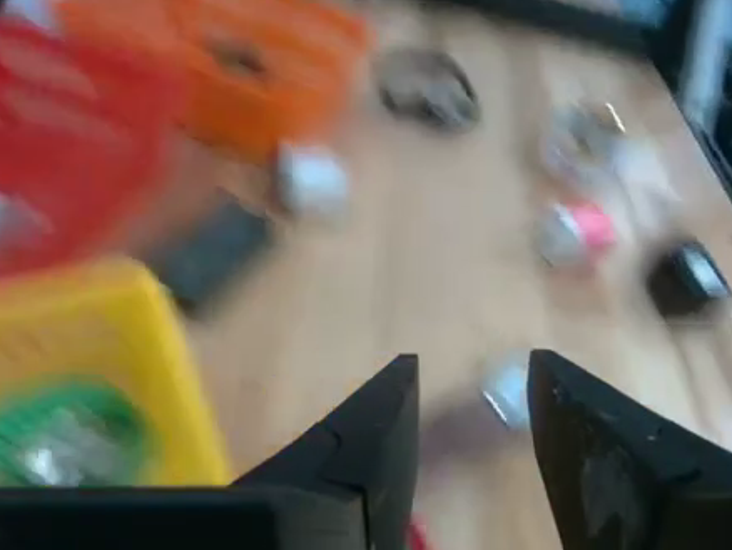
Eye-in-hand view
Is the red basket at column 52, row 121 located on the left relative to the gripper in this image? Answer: Yes.
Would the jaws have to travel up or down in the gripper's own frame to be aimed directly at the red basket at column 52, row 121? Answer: Up.
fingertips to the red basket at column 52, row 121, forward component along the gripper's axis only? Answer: ~20.3 cm.
